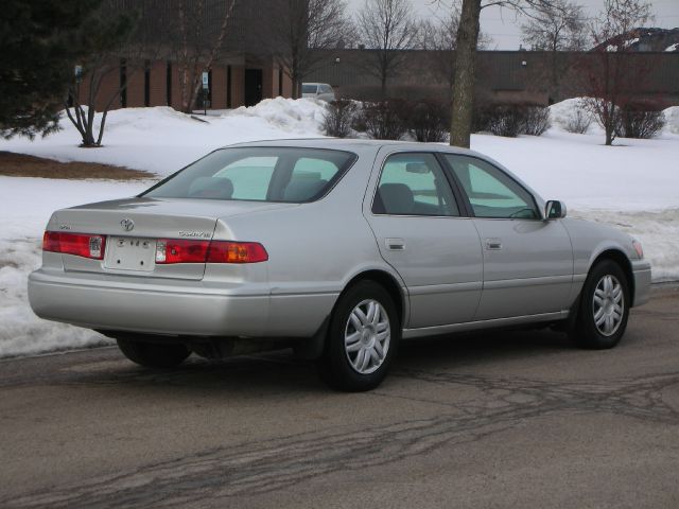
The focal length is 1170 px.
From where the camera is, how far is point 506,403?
678cm

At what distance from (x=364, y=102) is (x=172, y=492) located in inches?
1188

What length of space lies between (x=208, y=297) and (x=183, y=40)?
35.8 metres

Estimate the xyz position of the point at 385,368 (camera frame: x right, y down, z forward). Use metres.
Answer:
(0.28, 0.69, 7.07)

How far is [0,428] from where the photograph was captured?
19.6ft

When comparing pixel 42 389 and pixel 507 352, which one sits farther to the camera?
pixel 507 352

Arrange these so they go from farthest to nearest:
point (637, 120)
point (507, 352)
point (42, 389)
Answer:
1. point (637, 120)
2. point (507, 352)
3. point (42, 389)

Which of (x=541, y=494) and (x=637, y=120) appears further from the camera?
(x=637, y=120)

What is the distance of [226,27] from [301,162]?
125 feet

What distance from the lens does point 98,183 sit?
20.1 metres

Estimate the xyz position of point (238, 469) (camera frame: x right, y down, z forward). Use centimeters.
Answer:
(-45, 96, 526)

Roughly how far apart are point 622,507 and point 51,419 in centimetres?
303

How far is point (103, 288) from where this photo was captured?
6500mm

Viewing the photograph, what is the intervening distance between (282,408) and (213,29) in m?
39.7

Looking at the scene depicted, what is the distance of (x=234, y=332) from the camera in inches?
248

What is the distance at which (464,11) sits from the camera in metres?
18.7

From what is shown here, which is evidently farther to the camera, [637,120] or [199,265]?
[637,120]

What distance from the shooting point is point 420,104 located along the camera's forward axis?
3309 cm

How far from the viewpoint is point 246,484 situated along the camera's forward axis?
5035mm

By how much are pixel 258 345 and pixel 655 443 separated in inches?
86.8

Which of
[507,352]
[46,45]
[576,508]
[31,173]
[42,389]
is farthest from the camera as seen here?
[31,173]

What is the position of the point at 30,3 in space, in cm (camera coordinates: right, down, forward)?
(-480, -389, 1820)

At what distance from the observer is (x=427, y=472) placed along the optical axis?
527 cm
